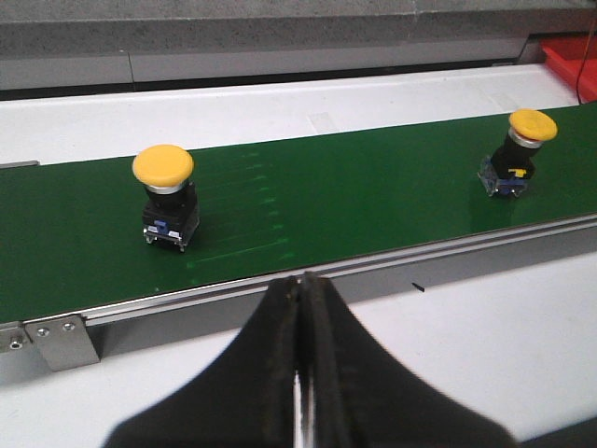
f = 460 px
1. Compare the depth of pixel [345, 251] and pixel [327, 370]. Which is farther?
1: pixel [327, 370]
2: pixel [345, 251]
2
2. Could you estimate how far pixel [574, 394] is from the camera?
1: 3.8 cm
2: 8.2 cm
3: 36.8 cm
4: 17.3 cm
3
3. Pixel [574, 394] and pixel [468, 192]: distance?
1: 18.2 cm
2: 35.0 cm
1
4. Guess how far pixel [468, 192] is from the lens.
1: 41.6 cm
2: 63.3 cm
1
5. Is pixel [151, 222] out past 40 cm from the camera?
1: No
2: Yes
1
